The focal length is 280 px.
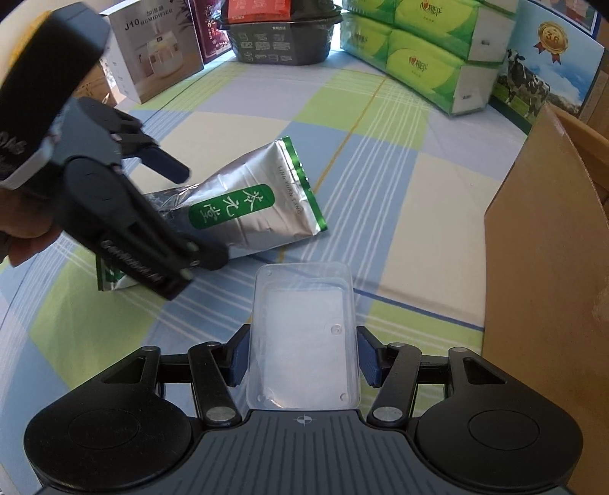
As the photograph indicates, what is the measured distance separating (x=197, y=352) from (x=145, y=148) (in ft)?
0.60

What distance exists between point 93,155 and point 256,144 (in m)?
0.18

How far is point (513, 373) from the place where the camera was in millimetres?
116

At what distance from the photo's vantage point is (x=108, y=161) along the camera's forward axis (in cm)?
13.2

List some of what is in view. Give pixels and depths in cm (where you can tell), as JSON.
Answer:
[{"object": "cardboard box", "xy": [548, 267], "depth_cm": 10.7}, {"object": "clear plastic tray", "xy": [303, 335]}]

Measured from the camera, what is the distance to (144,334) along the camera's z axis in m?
0.19

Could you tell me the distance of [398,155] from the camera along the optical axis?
263 mm

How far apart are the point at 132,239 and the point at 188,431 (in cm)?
10.0

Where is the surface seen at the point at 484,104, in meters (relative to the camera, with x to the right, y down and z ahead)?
(0.259, -0.227, 0.300)

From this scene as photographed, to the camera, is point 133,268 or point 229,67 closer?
point 133,268

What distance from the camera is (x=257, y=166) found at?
207 millimetres

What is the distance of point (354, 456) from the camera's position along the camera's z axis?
45 millimetres

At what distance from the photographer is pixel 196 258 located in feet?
0.55

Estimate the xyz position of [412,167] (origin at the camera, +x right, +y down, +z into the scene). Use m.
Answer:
(0.107, -0.094, 0.255)

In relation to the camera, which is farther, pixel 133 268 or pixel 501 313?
pixel 501 313

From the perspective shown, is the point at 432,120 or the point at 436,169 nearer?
the point at 436,169

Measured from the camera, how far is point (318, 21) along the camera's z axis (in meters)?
0.30

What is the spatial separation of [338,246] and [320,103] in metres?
0.21
